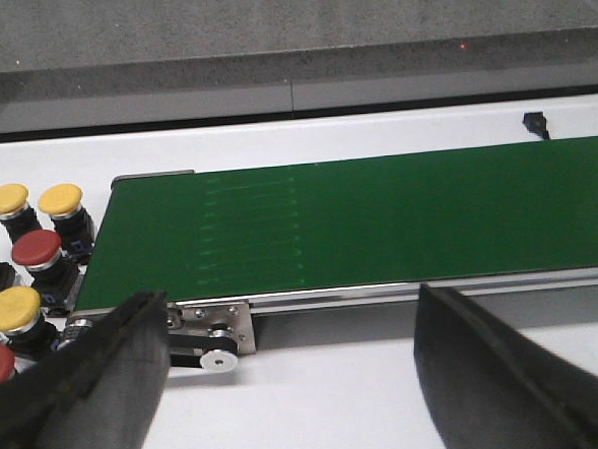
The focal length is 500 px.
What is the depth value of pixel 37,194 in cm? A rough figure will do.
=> Approx. 57 centimeters.
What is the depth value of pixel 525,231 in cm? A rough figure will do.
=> Approx. 39 centimeters.
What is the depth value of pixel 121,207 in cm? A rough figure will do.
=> Approx. 44 centimeters.
